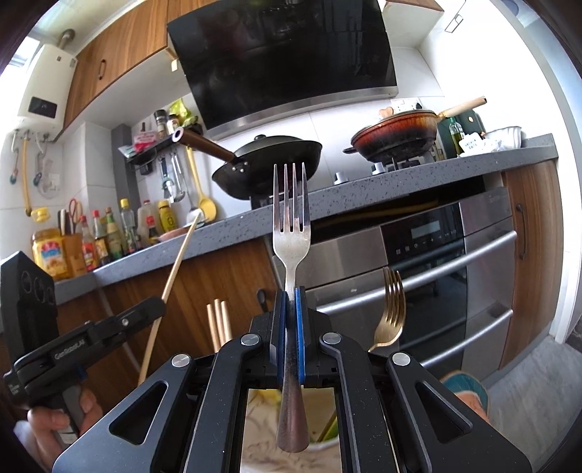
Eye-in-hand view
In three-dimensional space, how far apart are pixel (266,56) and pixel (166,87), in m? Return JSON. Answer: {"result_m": 0.49}
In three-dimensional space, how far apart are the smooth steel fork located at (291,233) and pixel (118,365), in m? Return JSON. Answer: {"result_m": 0.61}
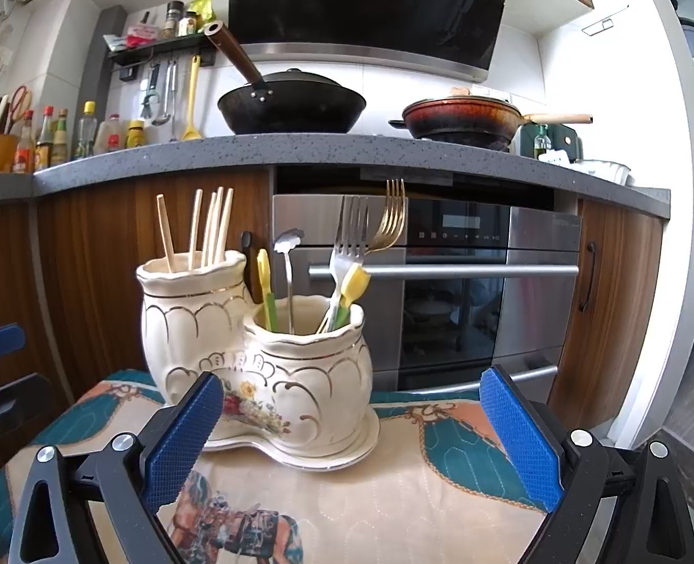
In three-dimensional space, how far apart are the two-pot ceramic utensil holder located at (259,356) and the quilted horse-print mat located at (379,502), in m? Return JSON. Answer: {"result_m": 0.13}
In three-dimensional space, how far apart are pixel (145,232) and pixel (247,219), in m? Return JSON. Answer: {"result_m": 0.17}
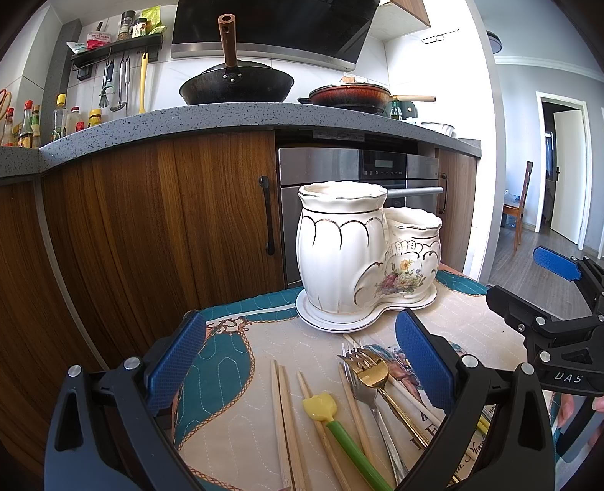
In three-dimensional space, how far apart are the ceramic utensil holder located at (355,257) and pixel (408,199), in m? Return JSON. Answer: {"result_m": 0.54}
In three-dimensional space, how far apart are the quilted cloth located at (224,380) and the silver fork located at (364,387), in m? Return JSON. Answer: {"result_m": 0.12}
